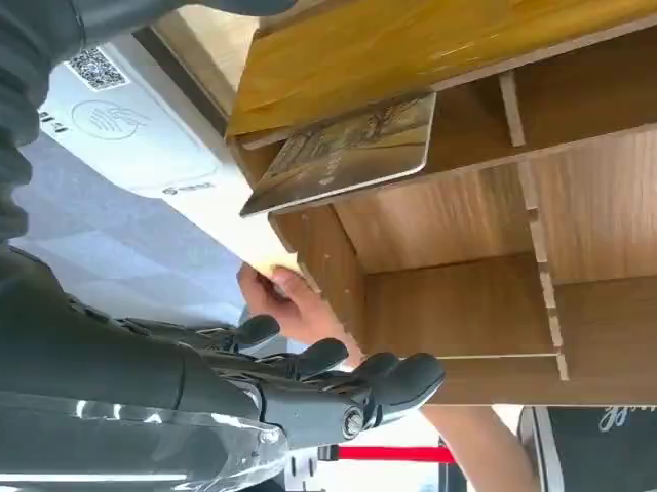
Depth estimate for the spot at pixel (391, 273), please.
0.255 m.
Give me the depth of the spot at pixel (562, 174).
0.192 m.
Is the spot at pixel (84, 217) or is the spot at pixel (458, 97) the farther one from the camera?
The spot at pixel (84, 217).
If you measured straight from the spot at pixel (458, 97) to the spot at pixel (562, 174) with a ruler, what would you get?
0.063 m.
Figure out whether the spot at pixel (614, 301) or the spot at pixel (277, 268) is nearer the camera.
The spot at pixel (614, 301).
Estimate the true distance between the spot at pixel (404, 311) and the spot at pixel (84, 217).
2.132 m.
